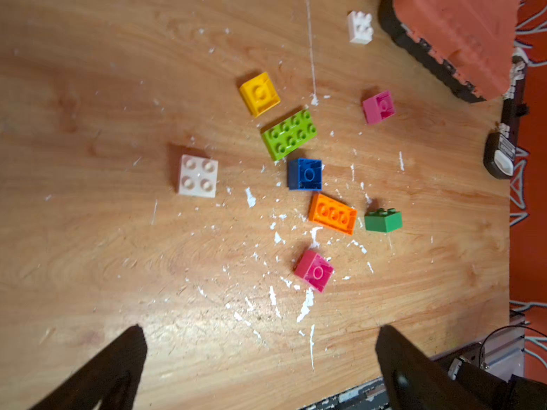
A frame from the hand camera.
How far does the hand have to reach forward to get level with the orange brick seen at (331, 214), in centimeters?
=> 18.5 cm from the fingertips.
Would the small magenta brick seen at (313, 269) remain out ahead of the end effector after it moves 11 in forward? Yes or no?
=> No.
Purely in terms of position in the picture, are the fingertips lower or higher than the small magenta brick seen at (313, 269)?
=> In the picture, the fingertips appear lower than the small magenta brick seen at (313, 269).
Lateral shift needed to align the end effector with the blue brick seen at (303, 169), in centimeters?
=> Close to 5.0 cm right.
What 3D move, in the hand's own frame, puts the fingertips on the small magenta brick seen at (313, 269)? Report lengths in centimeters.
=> In the gripper's frame, the offset from the fingertips to the small magenta brick seen at (313, 269) is 5.9 cm right, 8.9 cm down and 13.9 cm forward.
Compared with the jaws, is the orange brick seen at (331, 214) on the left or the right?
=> I'm going with right.
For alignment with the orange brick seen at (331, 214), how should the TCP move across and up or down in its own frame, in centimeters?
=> The sideways and vertical offset from the gripper's axis to the orange brick seen at (331, 214) is 8.6 cm right and 5.0 cm down.
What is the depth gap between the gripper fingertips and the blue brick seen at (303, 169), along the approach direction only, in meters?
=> The blue brick seen at (303, 169) is 0.196 m ahead.
